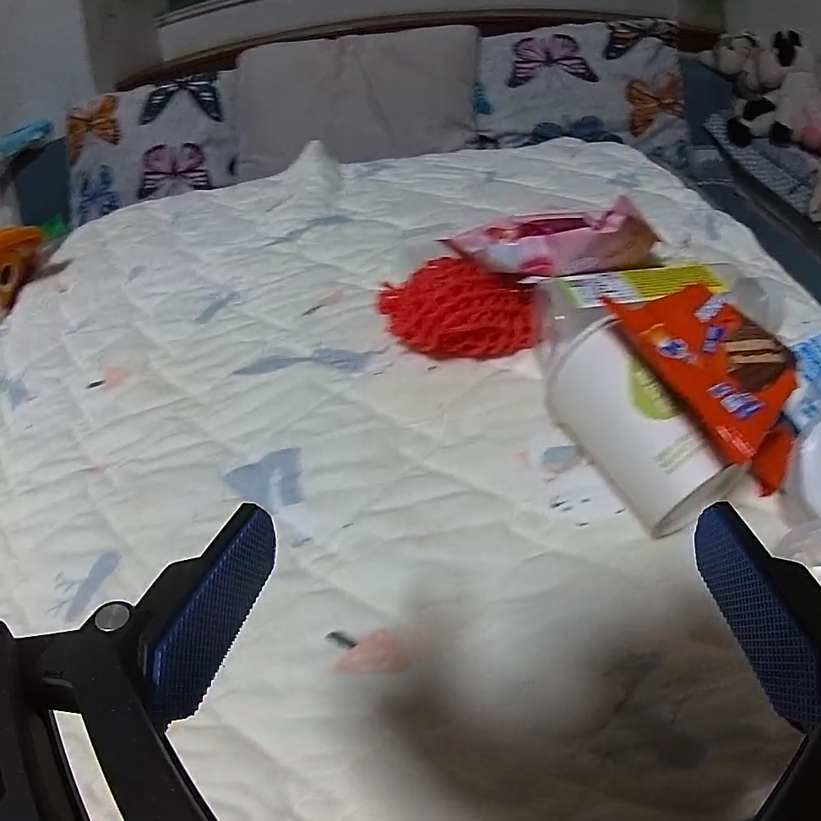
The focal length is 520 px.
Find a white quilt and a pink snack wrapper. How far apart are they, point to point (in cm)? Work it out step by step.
White quilt: pixel (545, 704), depth ≈ 16.6 cm
Pink snack wrapper: pixel (554, 242), depth ≈ 27.7 cm
Difference in the image plane ≈ 19.6 cm
Depth difference = 27.7 − 16.6 = 11.1 cm
Straight-line distance = √(difference in the image plane² + depth difference²) = √(19.6² + 11.1²) = 22.5 cm
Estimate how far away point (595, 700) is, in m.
0.165
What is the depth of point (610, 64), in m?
1.089
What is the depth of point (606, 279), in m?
0.281
